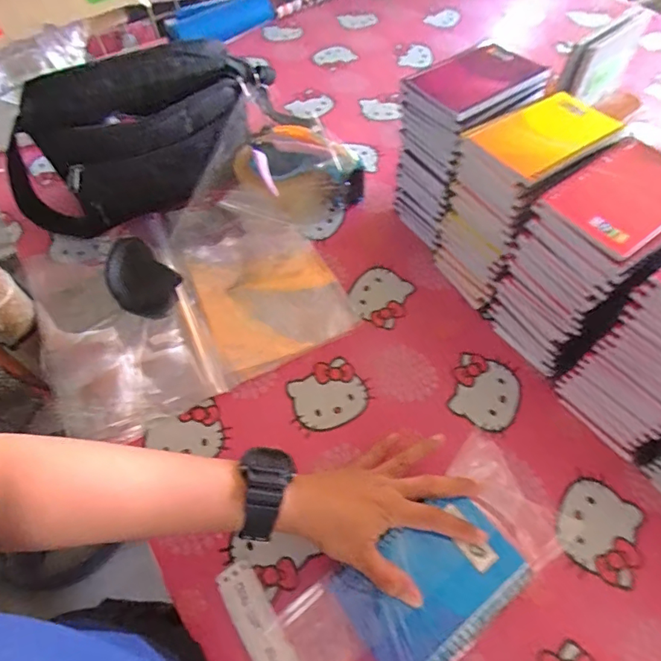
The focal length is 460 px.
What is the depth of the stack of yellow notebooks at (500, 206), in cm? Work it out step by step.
Edge pixels: (578, 98), (440, 272)
Physical size ≈ 24.6 cm
Size in pixels = √((578 − 440)² + (272 − 98)²) = 222 px
Distance = focal length × physical size / size in pixels = 460 × 24.6 / 222 = 51.0 cm
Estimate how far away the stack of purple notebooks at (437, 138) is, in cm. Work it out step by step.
Edge pixels: (518, 54), (401, 221)
Physical size ≈ 24.8 cm
Size in pixels = √((518 − 401)² + (221 − 54)²) = 204 px
Distance = focal length × physical size / size in pixels = 460 × 24.8 / 204 = 55.9 cm
